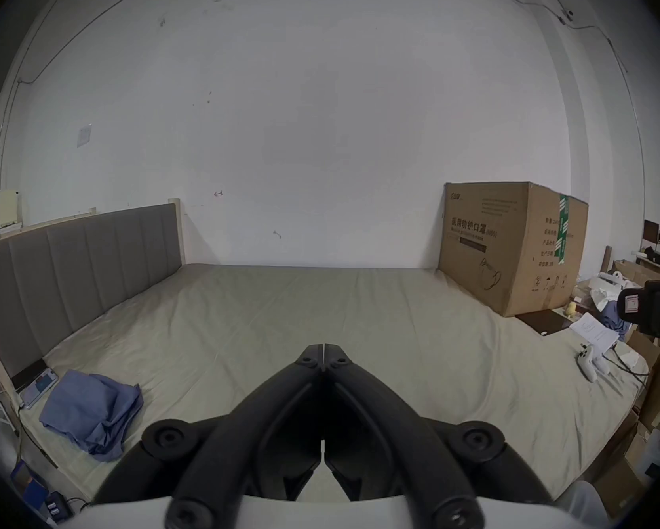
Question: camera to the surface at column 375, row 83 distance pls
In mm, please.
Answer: 916 mm

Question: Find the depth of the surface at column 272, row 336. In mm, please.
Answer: 580 mm

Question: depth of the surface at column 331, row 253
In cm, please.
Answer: 119.4 cm

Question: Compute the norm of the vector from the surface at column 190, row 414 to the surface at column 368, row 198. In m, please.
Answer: 1.119 m

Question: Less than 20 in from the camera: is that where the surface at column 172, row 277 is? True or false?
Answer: False

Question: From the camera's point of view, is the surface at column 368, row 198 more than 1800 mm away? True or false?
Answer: False

